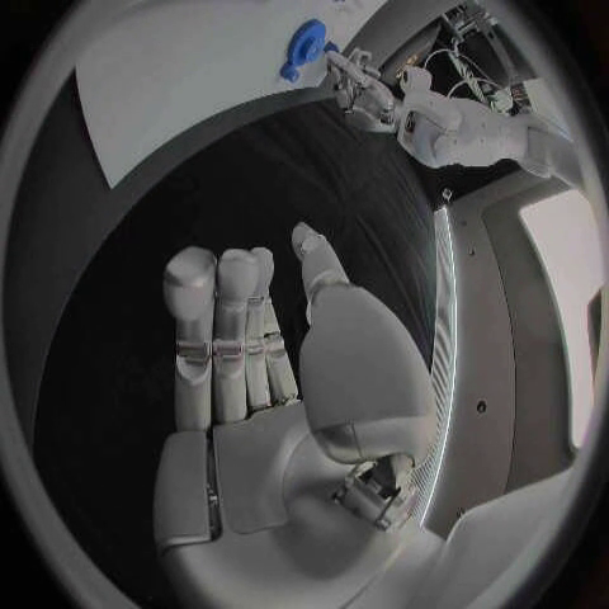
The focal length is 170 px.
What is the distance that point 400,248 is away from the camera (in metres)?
1.128

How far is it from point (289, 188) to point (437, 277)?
188.7 centimetres

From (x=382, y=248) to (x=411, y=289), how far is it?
41.5cm

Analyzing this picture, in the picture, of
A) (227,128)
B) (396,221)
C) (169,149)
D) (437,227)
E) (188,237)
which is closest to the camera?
(169,149)

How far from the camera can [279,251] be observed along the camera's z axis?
60.3 centimetres

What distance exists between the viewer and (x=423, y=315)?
120.6 centimetres

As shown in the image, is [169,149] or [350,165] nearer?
[169,149]

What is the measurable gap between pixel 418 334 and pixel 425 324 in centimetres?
21.1

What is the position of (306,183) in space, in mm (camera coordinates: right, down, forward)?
(32, -449, 720)

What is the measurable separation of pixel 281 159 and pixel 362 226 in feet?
1.718

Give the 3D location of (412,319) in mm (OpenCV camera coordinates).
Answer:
(826, 86, 1087)

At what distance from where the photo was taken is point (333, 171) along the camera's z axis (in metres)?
0.836

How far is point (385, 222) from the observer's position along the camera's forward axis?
3.456 feet

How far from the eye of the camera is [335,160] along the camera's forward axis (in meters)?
0.866

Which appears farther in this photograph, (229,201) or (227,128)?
(229,201)

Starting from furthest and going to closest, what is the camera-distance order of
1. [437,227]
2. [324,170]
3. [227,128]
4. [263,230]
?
[437,227] > [324,170] > [263,230] > [227,128]

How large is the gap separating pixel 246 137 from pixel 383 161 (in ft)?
4.255

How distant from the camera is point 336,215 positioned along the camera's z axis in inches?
31.26

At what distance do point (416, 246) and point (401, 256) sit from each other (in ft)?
1.398

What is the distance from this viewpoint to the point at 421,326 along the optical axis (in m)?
1.165

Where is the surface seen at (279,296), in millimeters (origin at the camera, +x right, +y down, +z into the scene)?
(-67, -22, 579)

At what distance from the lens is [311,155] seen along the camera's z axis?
768mm

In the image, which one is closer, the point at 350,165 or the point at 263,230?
the point at 263,230
